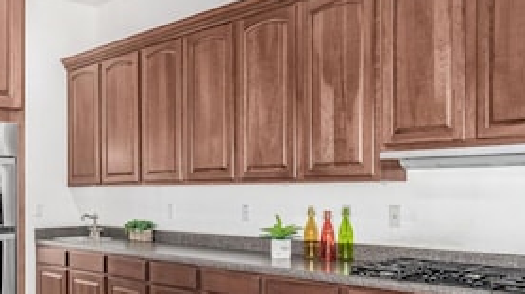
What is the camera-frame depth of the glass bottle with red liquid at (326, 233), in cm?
343.3
